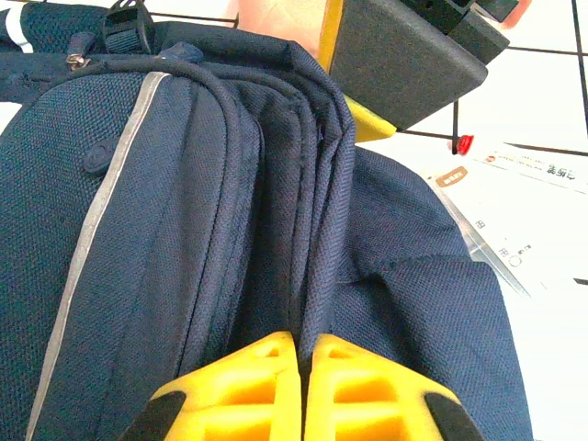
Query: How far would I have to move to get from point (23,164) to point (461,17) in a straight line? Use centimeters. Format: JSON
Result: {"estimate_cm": 16}
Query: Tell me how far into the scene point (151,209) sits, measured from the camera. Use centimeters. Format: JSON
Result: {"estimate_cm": 12}
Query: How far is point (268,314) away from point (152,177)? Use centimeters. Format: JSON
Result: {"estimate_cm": 6}
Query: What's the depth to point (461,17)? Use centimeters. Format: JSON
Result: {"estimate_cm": 12}
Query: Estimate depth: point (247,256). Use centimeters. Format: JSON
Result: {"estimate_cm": 12}
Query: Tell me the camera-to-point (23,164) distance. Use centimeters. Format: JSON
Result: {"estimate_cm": 13}
